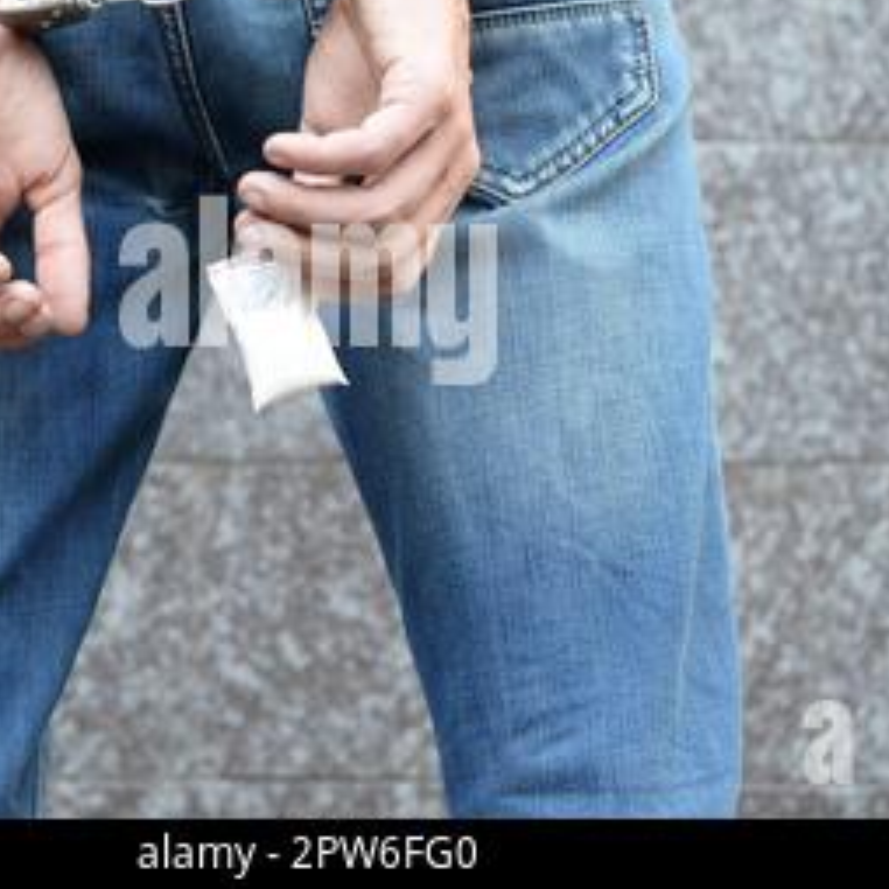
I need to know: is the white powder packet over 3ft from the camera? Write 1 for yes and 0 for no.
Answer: 1
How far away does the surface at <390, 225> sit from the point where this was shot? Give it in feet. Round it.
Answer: 4
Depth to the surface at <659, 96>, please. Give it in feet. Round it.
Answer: 5
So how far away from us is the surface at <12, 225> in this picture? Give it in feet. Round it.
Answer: 5
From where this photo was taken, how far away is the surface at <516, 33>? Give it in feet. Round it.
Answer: 5
